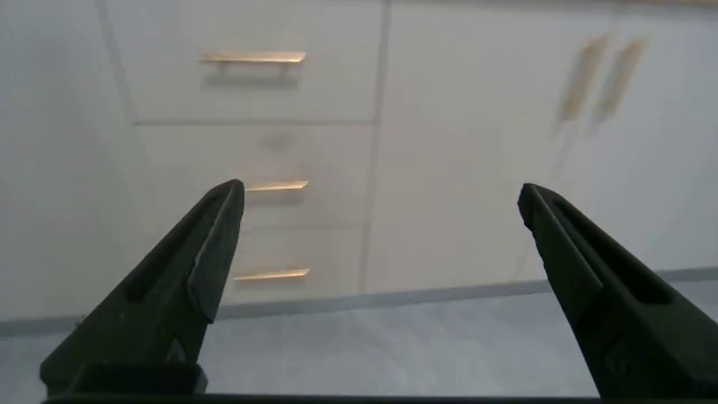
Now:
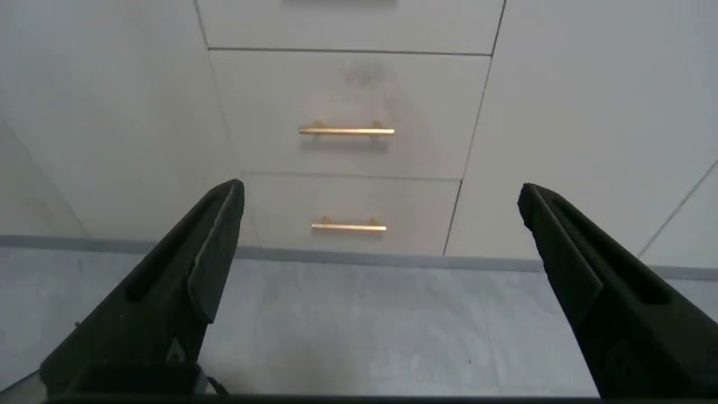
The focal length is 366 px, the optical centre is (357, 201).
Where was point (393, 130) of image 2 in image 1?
[304, 185]
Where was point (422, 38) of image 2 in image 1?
[320, 111]
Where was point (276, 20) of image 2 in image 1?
[197, 99]
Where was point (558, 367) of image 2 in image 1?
[468, 379]
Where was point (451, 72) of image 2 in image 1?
[346, 136]
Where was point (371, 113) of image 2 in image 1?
[284, 172]
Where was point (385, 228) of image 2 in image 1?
[306, 272]
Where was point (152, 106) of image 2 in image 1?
[72, 175]
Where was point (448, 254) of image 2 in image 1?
[365, 292]
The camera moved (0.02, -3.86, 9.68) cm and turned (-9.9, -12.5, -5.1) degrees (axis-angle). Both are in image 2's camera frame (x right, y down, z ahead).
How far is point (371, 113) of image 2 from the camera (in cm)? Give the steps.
Match in image 1: (284, 172)
Lens distortion: small
Corrected for the turn = (284, 172) rotated by (9.9, 12.5, 5.1) degrees = (370, 105)
Shift in y = 105 - 113 = -8 px, too small to triangulate
Depth: about 57.8 cm
